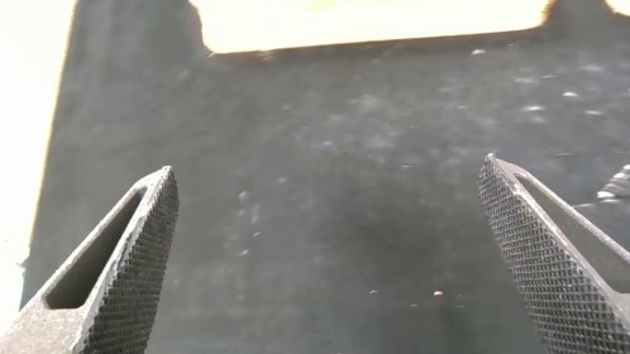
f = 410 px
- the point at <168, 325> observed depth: 35 cm
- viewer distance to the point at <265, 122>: 44 cm
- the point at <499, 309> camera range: 35 cm
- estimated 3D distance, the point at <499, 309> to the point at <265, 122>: 29 cm
